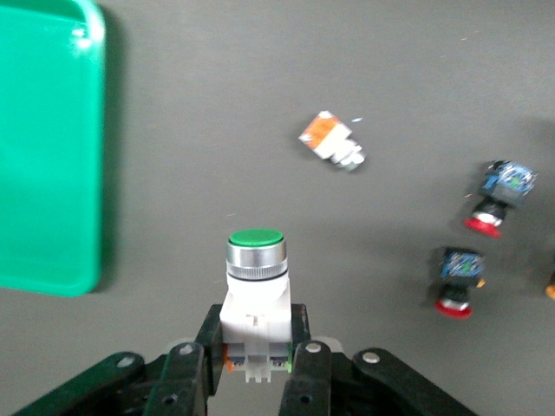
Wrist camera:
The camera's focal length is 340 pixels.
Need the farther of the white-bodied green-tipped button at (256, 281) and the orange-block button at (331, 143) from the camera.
My answer is the orange-block button.
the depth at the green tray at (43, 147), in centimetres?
37.9 cm or so.
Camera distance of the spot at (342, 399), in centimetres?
10.7 cm from the camera.
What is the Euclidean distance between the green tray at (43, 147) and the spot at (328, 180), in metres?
Close to 0.326 m.
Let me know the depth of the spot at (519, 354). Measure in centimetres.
Estimated at 42.1 cm.
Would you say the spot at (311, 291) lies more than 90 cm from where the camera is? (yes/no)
no
